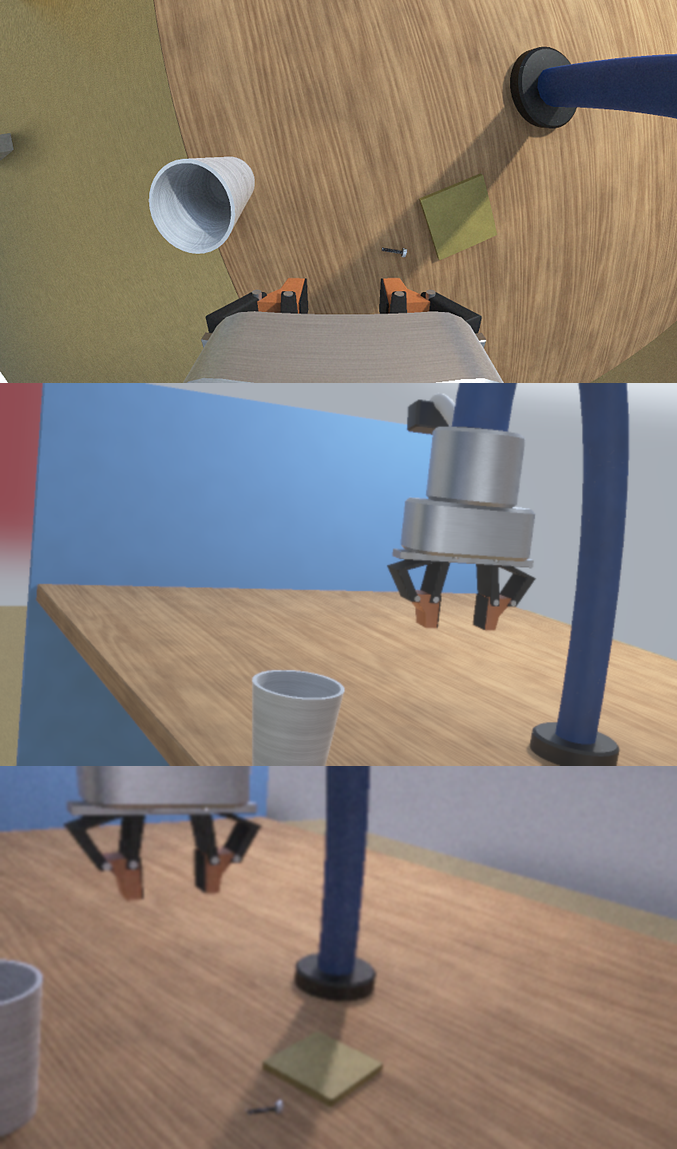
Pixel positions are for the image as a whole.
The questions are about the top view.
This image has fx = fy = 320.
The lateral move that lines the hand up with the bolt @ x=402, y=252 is 6.1 cm right.
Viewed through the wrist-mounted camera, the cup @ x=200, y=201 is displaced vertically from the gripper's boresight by 2.1 cm up.
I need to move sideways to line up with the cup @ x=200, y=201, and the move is 13.7 cm left.
